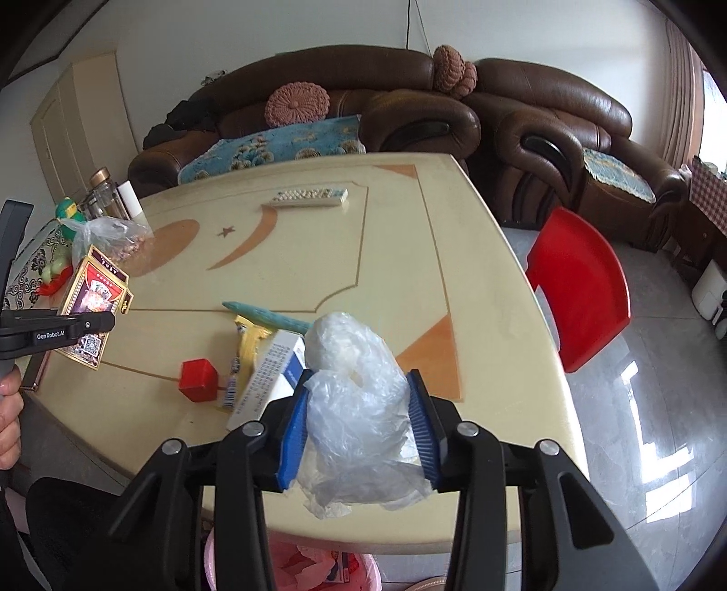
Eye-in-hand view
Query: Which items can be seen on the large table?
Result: The table holds a red cube, a yellow packet, a white-and-blue carton, a teal elongated object, a remote control and plastic bags, among other things.
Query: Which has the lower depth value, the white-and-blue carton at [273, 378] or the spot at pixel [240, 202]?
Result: white-and-blue carton at [273, 378]
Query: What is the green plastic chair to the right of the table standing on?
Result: The chair to the right of the table is red rather than green, and it stands on a shiny grey tiled floor.
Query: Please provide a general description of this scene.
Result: The photo shows a living room with a large cream table in the foreground and brown leather seating along the far wall. Various small objects lie on the table, and a black gripper is positioned around a crumpled translucent plastic bag. A second gripper, held by a person's hand, is visible at the left edge.
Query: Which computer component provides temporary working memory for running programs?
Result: Random-access memory (RAM).
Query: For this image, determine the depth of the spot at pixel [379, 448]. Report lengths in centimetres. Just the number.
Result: 8.9
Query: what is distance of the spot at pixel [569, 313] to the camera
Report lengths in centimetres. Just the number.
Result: 37.3
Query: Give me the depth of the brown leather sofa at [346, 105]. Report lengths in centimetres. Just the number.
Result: 125.8
